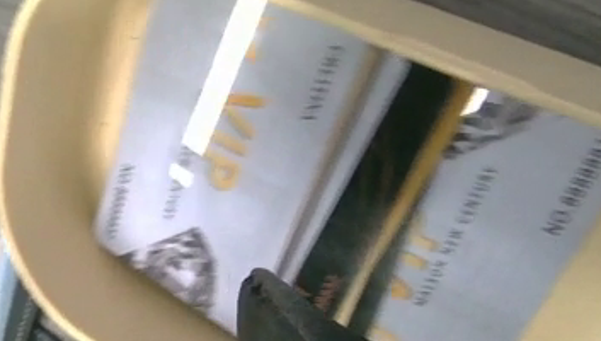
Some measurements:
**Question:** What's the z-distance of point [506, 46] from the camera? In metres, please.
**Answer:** The depth is 0.144 m.

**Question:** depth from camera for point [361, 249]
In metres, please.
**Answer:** It's about 0.180 m away.

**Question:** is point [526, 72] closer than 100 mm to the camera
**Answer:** nope

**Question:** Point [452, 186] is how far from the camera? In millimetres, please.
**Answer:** About 172 mm from the camera.

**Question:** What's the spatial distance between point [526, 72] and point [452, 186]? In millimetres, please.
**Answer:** 44 mm or so.

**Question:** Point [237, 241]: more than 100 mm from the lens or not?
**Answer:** yep

